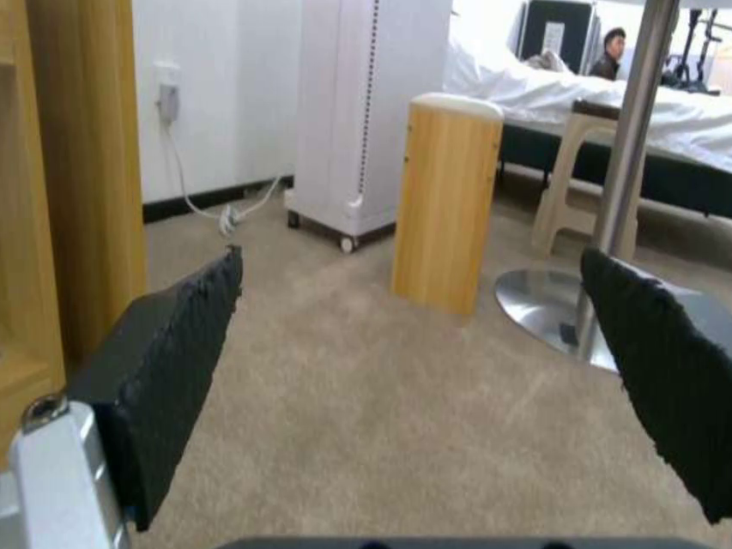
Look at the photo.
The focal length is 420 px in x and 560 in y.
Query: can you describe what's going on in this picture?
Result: it's an indoor room with beige carpet, seen from between two black gripper fingers. there's wooden furniture on the left, a white cabinet on casters and a wood-sided box with a pale top in the middle, and a metal pedestal and a plastic stool on the right. behind them is a bed with white sheets, and a person with dark hair is visible in the background.
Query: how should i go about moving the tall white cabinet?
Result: push it slowly and steadily low down so it rolls on its casters without tipping.
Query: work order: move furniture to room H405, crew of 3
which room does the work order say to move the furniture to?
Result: room H405
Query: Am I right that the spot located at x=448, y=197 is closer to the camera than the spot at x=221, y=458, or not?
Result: nope
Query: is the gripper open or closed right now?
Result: open, with nothing between the fingers
